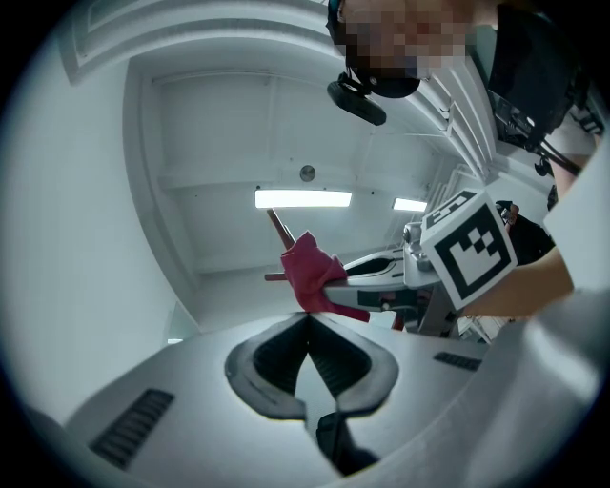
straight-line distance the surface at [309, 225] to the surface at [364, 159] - 1.256 m
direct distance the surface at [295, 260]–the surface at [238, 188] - 1.704 m
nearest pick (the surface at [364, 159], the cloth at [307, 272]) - the cloth at [307, 272]
